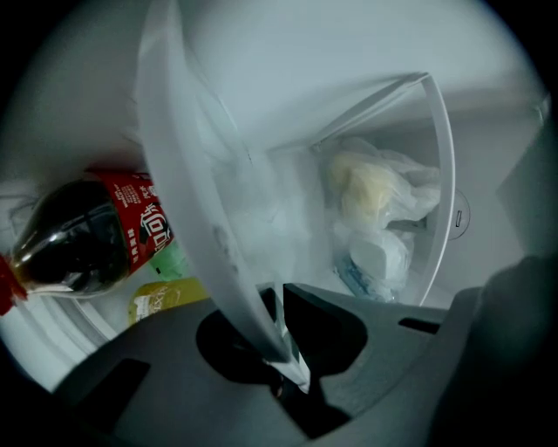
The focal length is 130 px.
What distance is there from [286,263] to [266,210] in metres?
0.17

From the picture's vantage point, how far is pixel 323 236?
383 mm

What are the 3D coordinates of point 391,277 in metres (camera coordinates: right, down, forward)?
(0.200, 0.097, 0.181)

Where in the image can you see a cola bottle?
(78, 235)

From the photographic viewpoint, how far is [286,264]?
387 mm

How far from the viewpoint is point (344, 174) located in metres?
0.23

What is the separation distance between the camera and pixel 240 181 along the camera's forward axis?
300 mm

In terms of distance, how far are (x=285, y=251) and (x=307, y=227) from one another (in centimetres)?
9.2

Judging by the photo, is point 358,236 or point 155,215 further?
point 358,236

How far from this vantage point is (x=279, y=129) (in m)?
0.18

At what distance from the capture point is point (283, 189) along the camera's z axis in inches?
12.79

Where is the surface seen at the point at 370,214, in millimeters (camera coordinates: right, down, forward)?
(159, -14, 200)

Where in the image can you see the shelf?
[187, 192]

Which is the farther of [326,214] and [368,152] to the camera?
[326,214]

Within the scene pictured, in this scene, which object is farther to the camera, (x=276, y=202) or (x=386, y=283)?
(x=276, y=202)

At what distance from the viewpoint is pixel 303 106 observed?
0.395 feet

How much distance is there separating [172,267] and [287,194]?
0.29m

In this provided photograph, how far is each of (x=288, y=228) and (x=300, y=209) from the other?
0.06 meters

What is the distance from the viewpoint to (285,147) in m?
0.29
